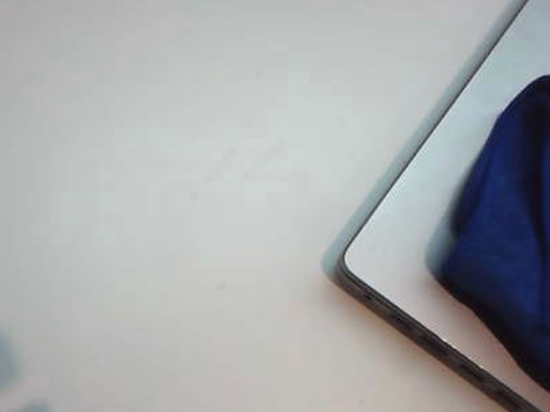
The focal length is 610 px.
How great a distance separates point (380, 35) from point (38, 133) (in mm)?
204

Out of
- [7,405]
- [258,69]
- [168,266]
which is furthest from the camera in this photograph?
[258,69]

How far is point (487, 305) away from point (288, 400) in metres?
0.103

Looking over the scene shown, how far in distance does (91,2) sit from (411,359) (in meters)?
0.264

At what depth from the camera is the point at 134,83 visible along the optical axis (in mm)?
340

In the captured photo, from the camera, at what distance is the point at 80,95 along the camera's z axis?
0.332 m

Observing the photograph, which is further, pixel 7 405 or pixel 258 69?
pixel 258 69

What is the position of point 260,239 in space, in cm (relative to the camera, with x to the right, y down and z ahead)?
(-0.8, 1.8, 31.8)

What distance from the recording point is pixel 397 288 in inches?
11.79

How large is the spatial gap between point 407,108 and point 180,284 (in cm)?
16.5

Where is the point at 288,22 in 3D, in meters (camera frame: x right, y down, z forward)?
(0.007, -0.107, 0.370)

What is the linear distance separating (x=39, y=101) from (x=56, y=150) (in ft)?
0.099

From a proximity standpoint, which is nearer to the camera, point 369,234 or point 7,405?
point 7,405

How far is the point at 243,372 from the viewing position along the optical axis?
0.293 metres

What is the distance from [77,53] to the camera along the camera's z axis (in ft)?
1.118

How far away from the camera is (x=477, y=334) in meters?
0.298

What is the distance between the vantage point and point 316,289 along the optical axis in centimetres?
31.4

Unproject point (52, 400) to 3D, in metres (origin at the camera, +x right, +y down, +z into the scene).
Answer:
(-0.103, 0.090, 0.274)

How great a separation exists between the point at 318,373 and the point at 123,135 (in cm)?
16.0

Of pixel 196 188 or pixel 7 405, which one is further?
pixel 196 188

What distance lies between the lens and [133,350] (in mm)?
288

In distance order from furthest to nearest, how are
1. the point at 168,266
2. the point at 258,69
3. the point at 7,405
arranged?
the point at 258,69 > the point at 168,266 > the point at 7,405

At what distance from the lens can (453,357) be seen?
30.0 centimetres
